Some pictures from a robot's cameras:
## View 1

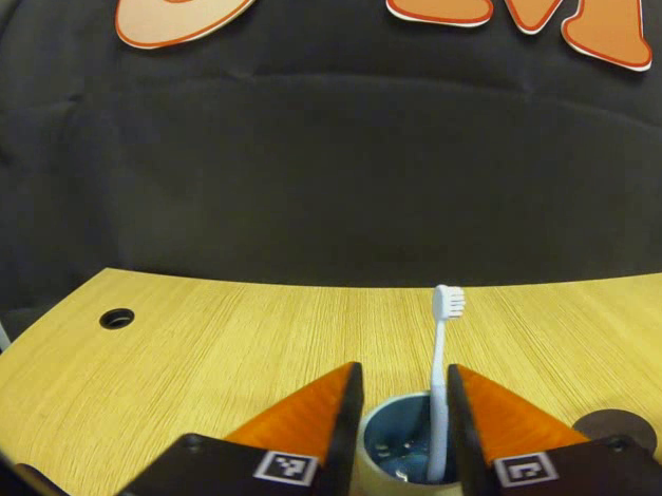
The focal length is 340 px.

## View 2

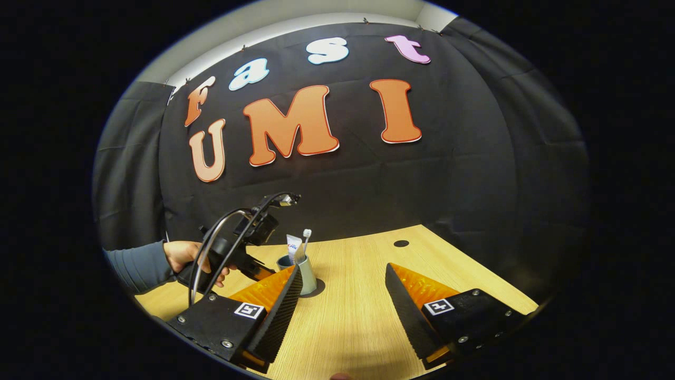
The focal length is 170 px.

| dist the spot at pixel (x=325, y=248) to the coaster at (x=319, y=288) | 10.1 in |
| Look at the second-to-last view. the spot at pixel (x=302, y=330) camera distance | 15.2 in |
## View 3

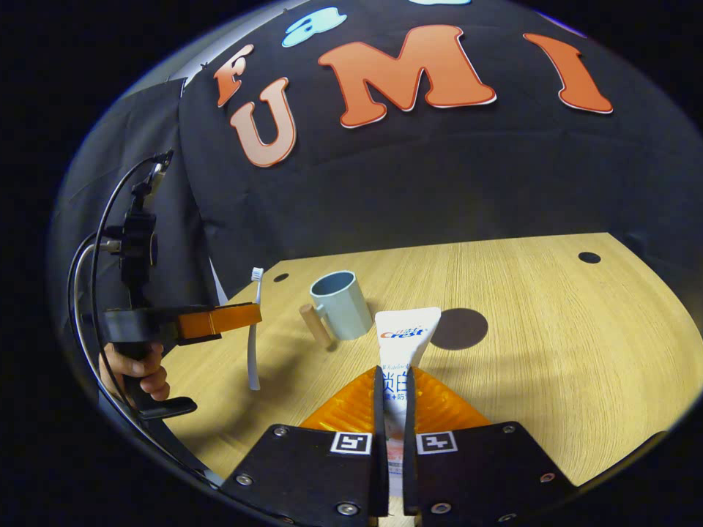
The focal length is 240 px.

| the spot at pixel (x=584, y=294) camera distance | 9.3 in |
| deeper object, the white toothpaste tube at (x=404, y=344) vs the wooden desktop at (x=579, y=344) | The wooden desktop |
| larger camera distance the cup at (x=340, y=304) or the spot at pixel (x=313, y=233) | The spot at pixel (x=313, y=233) |
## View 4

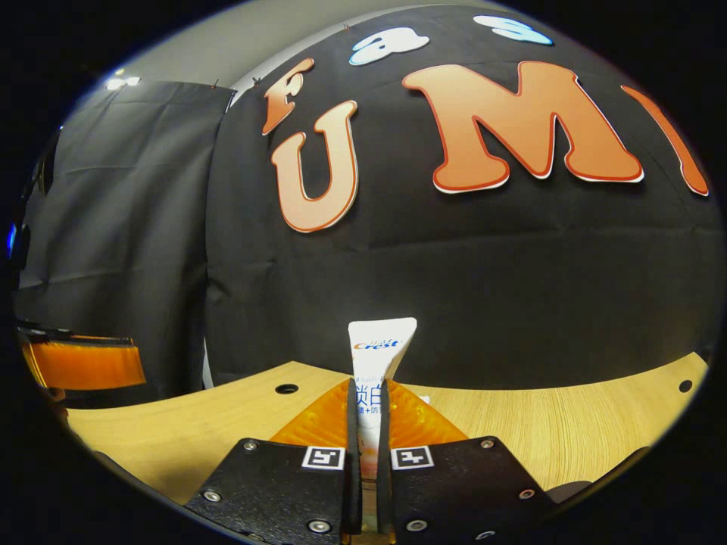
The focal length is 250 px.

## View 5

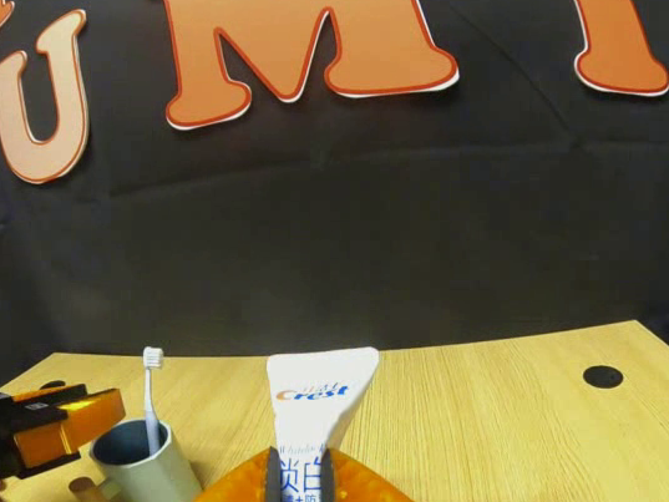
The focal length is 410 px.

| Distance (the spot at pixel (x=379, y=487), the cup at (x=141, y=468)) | 8.6 in |
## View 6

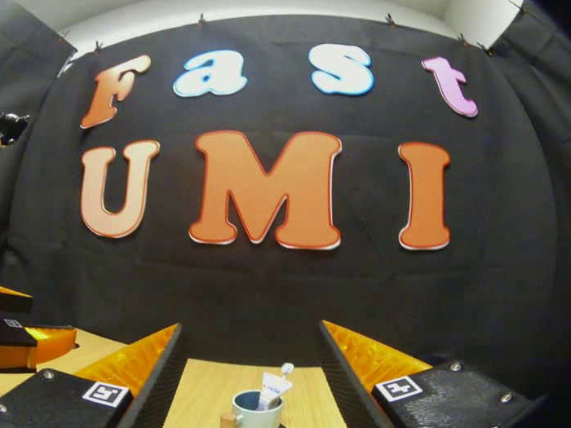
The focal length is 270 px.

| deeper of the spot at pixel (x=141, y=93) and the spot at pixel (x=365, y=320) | The spot at pixel (x=141, y=93) |
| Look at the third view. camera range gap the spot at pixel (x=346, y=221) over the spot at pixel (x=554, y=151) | 15.7 in |
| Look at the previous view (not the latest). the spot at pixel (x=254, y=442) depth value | 14.8 in |
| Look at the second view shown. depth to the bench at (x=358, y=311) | 9.9 in |
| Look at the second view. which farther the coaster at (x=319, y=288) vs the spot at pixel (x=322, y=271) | The spot at pixel (x=322, y=271) |
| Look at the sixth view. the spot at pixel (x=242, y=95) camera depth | 27.1 in |
